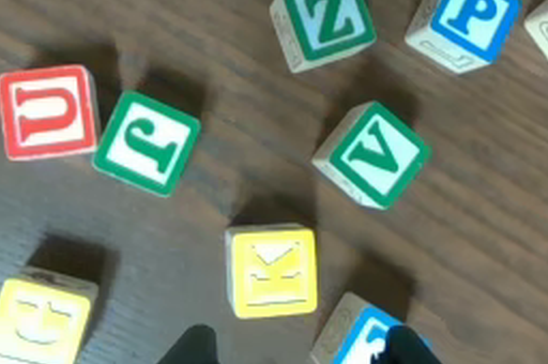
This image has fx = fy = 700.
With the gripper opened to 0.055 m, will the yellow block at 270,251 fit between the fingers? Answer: Yes.
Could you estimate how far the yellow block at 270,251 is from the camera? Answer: 0.252 m.
